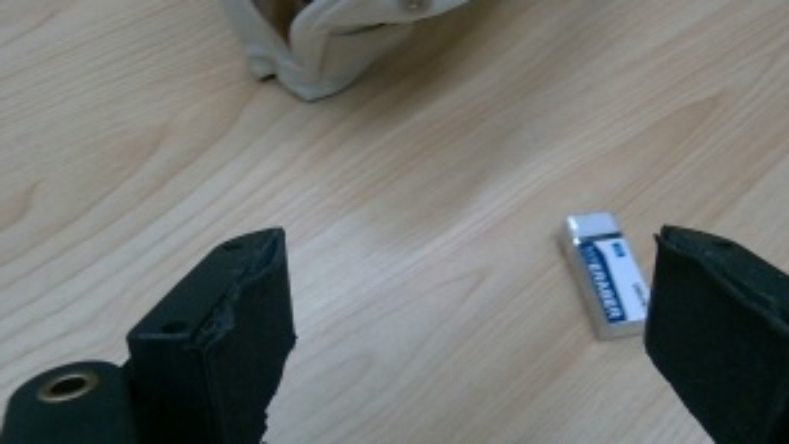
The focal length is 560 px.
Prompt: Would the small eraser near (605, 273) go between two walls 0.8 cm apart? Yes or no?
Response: no

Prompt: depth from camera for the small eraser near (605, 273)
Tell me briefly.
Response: Maybe 18.1 cm.

